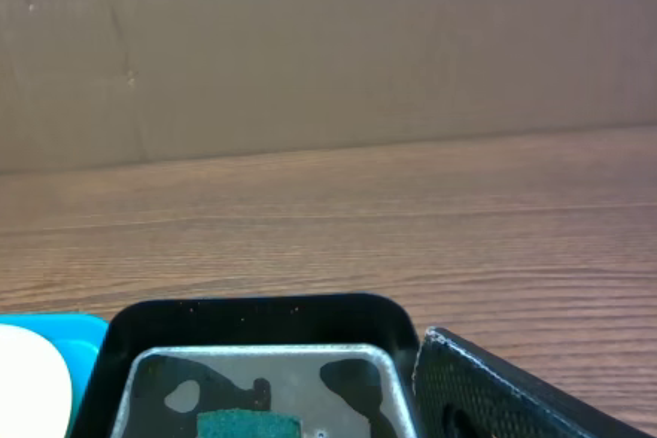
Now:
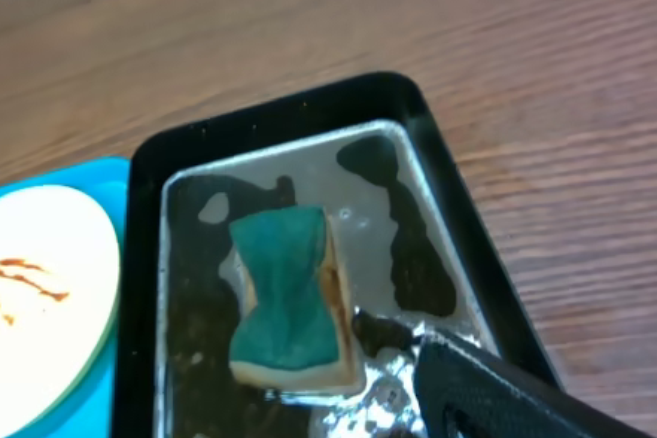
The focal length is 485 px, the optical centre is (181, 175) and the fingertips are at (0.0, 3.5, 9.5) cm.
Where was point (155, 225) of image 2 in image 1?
[116, 399]
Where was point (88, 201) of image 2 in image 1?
[54, 355]
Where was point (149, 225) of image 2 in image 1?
[110, 397]
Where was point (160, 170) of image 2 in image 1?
[136, 341]
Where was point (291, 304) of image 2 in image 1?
out of view
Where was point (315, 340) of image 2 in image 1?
out of view
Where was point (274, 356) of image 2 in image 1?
out of view
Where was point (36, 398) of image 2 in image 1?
out of view
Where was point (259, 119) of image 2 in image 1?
[249, 314]
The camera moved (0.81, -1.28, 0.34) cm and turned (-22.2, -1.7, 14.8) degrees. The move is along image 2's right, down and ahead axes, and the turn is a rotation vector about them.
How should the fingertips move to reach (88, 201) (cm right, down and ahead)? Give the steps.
Same point in image 1: (54, 355)
Lens distortion: small
With the camera's turn undone = (54, 355) rotated by (22.2, 1.7, -14.8) degrees = (101, 183)
Shift in y = 183 - 201 = -18 px
Pixels from centre = 183 - 175 = 8 px
Depth = (focal length * move down - pixels from centre * move ahead) / shift = (485 * (-1.28) - 8 * 0.34) / (-18) = (-620.8 - 2.72) / (-18) = -623.52 / (-18) = 34.6 cm
Right of the camera = (x - centre x) * depth / focal length = (88 - 181) * 34.6 / 485 = -6.6 cm
Down from the camera = (y - centre y) * depth / focal length = (201 - 175) * 34.6 / 485 = 1.9 cm
Offset = (right, down, depth) - fingertips = (-6.6, 1.9, 34.6) - (0.0, 3.5, 9.5) = (-6.6, -1.6, 25.1) cm
Between the fingers? no
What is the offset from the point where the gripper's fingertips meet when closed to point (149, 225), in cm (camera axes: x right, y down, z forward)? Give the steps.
Same point in image 1: (110, 397)
Lens distortion: small
With the camera's turn undone = (110, 397) rotated by (22.2, 1.7, -14.8) degrees = (161, 205)
Shift in y = 205 - 225 = -20 px
Pixels from centre = 205 - 175 = 30 px
Depth = (focal length * move down - pixels from centre * move ahead) / shift = (485 * (-1.28) - 30 * 0.34) / (-20) = (-620.8 - 10.2) / (-20) = -631 / (-20) = 31.6 cm
Right of the camera = (x - centre x) * depth / focal length = (149 - 181) * 31.6 / 485 = -2.1 cm
Down from the camera = (y - centre y) * depth / focal length = (225 - 175) * 31.6 / 485 = 3.3 cm
Offset = (right, down, depth) - fingertips = (-2.1, 3.3, 31.6) - (0.0, 3.5, 9.5) = (-2.1, -0.2, 22.1) cm
Between the fingers? no
